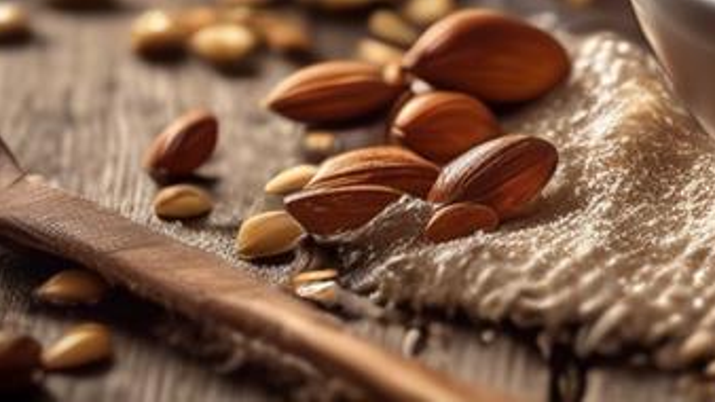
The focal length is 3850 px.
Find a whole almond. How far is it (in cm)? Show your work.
Pixel: (487, 56)
Endpoints: (407, 51), (572, 64)
Size in pixels = √((572 - 407)² + (64 - 51)²) = 166 px
True size ≈ 2.7 cm
Depth = focal length × true size / size in pixels = 3850 × 2.7 / 166 = 62.6 cm
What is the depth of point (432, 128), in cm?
61.5
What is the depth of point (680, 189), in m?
0.596
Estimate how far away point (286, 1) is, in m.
0.700
